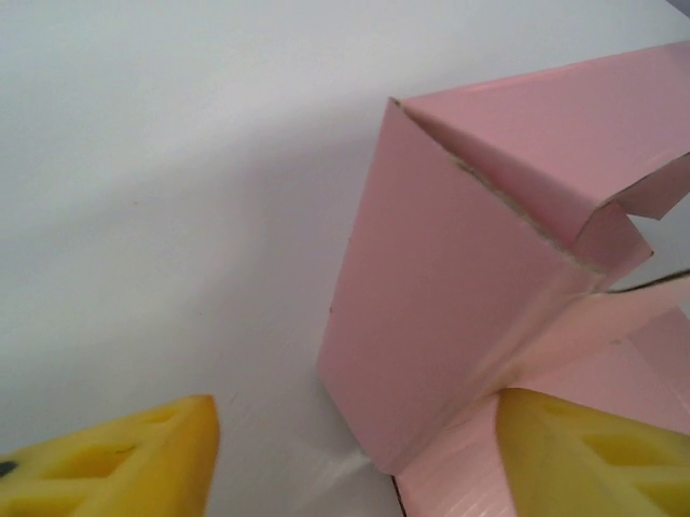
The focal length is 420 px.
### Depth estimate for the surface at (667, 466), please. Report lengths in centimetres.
6.2

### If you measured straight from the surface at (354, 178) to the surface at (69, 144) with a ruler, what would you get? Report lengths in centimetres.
11.5

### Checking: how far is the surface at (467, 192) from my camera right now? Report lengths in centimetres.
6.3

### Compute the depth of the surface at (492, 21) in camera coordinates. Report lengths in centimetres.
30.7

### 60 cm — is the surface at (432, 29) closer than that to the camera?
Yep

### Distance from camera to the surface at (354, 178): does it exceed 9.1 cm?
Yep

